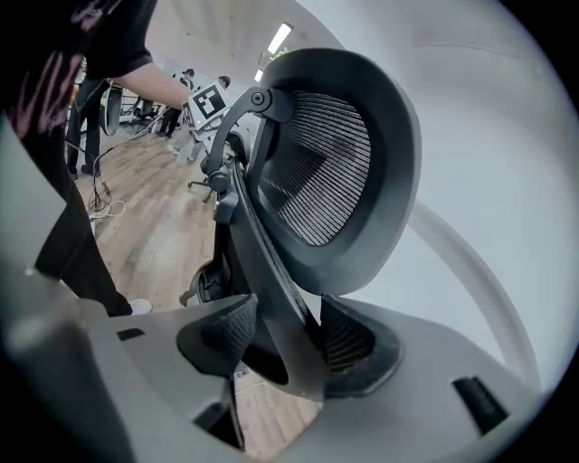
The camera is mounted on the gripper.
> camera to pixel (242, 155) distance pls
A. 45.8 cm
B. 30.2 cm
B
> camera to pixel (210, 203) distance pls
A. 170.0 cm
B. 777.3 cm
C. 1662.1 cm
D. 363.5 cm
A
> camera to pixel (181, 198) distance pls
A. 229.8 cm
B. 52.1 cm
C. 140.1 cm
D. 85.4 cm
C
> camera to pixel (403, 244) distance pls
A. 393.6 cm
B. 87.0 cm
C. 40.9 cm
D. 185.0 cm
B
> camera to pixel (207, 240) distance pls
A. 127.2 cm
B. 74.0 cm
A
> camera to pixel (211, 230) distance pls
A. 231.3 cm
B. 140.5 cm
B
